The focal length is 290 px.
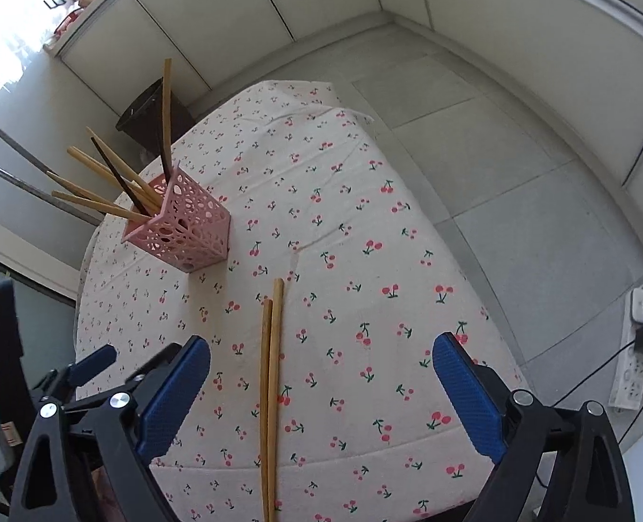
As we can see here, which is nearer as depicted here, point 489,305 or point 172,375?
point 172,375

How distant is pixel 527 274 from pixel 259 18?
3.909 feet

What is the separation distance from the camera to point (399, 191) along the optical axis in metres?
0.27

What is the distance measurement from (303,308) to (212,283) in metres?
0.12

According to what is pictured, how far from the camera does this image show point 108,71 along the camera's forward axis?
0.74 m

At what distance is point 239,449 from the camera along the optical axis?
0.724ft

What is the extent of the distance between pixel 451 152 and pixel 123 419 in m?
0.68

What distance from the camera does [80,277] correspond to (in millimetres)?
504

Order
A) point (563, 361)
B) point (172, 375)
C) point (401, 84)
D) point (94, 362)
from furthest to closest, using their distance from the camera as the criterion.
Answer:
point (401, 84) → point (563, 361) → point (94, 362) → point (172, 375)

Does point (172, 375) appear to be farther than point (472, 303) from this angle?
No

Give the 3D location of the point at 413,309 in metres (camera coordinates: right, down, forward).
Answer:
(0.072, 0.038, 0.220)

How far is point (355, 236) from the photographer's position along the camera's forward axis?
0.27 m

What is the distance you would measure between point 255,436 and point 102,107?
132.9 cm

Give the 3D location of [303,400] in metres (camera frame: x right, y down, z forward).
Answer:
(-0.015, 0.116, 0.222)

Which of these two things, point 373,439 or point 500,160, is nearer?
point 373,439

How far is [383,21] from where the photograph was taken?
924mm

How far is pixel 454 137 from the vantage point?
582 mm

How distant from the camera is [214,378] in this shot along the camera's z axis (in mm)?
262

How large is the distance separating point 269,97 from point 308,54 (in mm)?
848

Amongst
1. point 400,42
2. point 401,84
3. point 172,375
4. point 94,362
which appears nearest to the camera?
point 172,375

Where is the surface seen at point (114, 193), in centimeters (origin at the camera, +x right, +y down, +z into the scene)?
(-73.8, -24.1, 83.1)

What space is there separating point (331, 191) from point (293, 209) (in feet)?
0.15

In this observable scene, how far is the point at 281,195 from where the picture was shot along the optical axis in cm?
32.6
